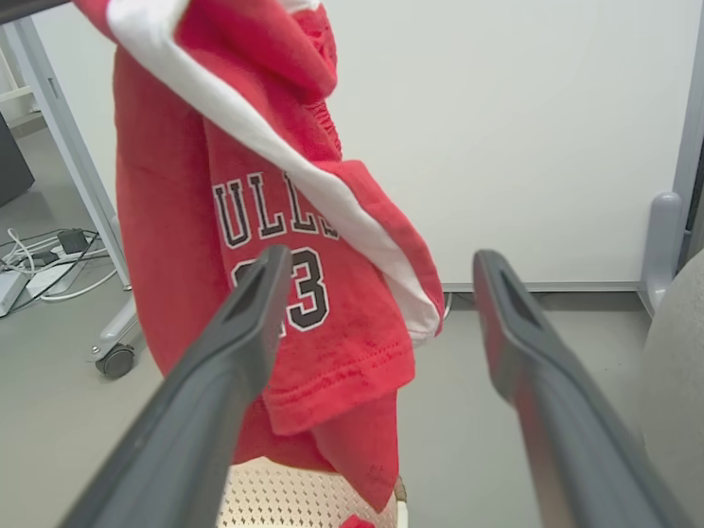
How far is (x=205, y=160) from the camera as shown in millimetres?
150

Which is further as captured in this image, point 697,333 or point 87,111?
point 87,111

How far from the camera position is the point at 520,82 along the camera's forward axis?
0.605m

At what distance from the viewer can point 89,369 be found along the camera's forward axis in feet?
3.041

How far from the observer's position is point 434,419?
0.690 m

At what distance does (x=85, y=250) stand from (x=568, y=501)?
4.861ft

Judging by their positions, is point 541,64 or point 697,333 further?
point 541,64

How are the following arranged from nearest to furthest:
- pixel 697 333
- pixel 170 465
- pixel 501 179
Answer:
pixel 170 465 → pixel 697 333 → pixel 501 179

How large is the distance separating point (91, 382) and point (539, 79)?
0.924m

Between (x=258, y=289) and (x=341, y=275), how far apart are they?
6.0 centimetres

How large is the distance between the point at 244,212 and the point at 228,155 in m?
0.018

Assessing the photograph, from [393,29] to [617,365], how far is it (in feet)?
1.996

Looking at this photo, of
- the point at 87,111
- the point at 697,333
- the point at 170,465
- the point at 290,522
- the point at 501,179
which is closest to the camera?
the point at 170,465

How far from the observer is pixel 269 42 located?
12.6 centimetres

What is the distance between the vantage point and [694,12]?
50.8 centimetres

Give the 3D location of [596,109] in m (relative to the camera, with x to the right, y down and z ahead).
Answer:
(0.336, -0.213, 0.600)

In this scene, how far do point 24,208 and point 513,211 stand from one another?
181.8 centimetres

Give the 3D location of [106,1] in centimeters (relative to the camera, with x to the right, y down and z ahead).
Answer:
(-5.5, -5.9, 10.3)

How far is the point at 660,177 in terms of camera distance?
0.631m

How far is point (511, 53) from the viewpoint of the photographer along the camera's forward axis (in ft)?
1.928

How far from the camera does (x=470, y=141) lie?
0.668 meters

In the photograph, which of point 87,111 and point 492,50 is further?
point 87,111

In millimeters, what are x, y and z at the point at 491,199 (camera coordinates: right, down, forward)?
(219, -102, 712)
